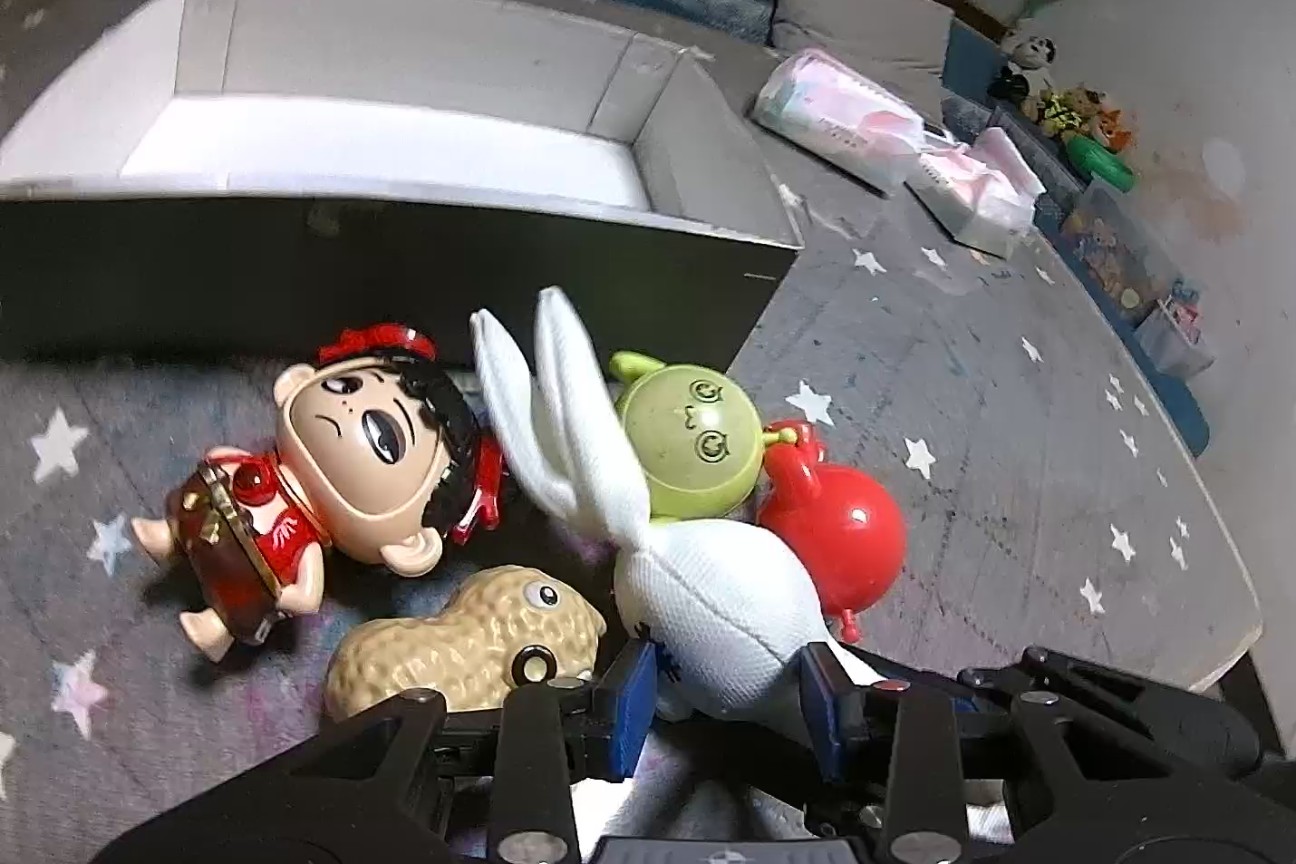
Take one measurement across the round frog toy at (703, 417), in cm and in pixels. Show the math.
True size: about 4.4 cm
Endpoints: (686, 364), (733, 508)
Size in the image = sqrt((733 - 686)^2 + (508 - 364)^2) = 151 px
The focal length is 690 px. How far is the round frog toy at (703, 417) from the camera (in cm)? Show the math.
Depth = focal length * true size / size in the image = 690 * 4.4 / 151 = 20.1 cm
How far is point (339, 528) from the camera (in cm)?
13.9
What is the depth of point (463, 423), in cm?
15.7
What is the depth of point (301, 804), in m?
0.063
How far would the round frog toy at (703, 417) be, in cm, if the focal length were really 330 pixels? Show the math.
Depth = focal length * true size / size in the image = 330 * 4.4 / 151 = 9.6 cm
